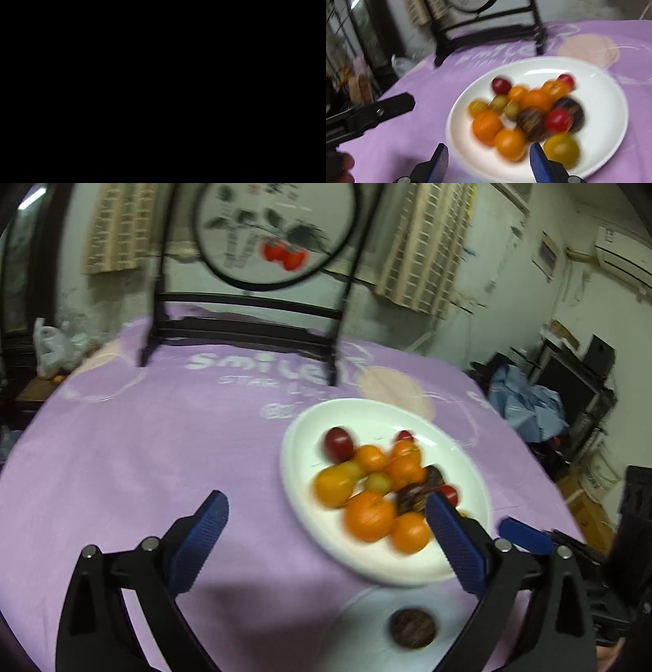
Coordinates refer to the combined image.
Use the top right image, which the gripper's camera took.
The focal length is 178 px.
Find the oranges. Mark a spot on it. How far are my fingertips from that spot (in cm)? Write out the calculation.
Where the fingertips would meet: at (491, 150), depth ≈ 12.9 cm
Oranges: at (510, 145), depth ≈ 19.0 cm
Ahead = object depth - fingertip depth = 19.0 - 12.9 = 6.1 cm
Right of the fingertips ≈ 2.1 cm
Down from the fingertips ≈ 1.1 cm
Total distance = sqrt(ahead^2 + right^2 + down^2) = sqrt(6.1^2 + 2.1^2 + 1.1^2) = 6.5 cm
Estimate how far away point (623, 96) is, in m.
0.188
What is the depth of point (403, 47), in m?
1.508
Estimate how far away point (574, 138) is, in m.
0.166
